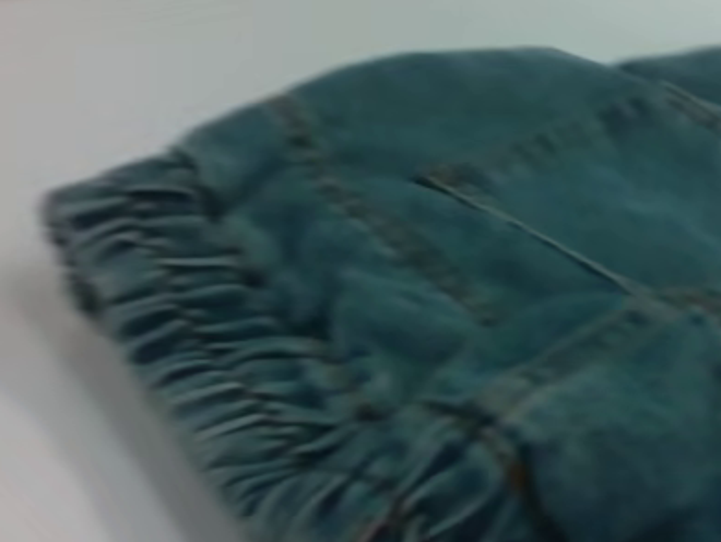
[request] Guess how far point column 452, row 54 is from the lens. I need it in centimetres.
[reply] ~42.4 centimetres.
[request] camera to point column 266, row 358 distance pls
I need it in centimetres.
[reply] ~29.1 centimetres.
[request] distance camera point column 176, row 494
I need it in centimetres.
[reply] ~26.3 centimetres.
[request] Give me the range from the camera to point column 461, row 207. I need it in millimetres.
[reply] ~363 millimetres.
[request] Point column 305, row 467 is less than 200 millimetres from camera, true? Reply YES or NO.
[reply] NO.
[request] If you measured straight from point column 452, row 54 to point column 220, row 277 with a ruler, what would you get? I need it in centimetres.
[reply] ~15.6 centimetres.
